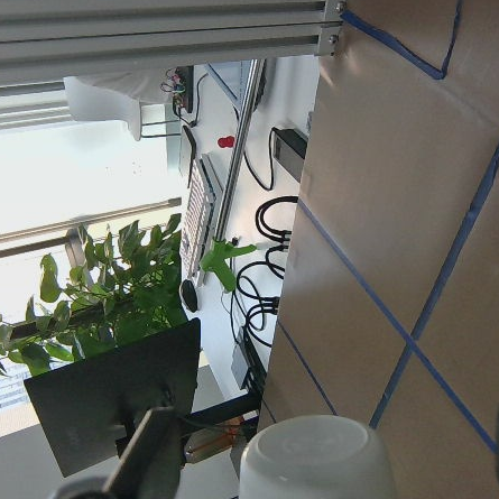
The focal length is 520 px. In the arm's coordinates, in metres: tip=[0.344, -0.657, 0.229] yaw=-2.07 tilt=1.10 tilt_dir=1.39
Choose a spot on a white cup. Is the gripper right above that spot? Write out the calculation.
White cup: pixel (316, 459)
Where the gripper would land: right of the picture
Offset right in the picture ~ -0.020 m
Offset up in the picture ~ -0.037 m
Picture right, in the arm's axes = (cos(yaw), sin(yaw)) = (cos(-2.07), sin(-2.07)) = (-0.479, -0.878)
Picture up, in the arm's axes = (-sin(yaw), cos(yaw)) = (0.878, -0.479)
Move = offset right * picture right + offset up * picture up = -0.020 * (-0.479, -0.878) + (-0.037) * (0.878, -0.479) = (-0.023, 0.035) m
Target = tip + move = (0.344, -0.657) + (-0.023, 0.035) = (0.321, -0.622) m
Distance to move = sqrt((-0.023)**2 + 0.035**2) = 0.042 m
Lined up (within 0.02 m)? 0.042 >= 0.02, so no
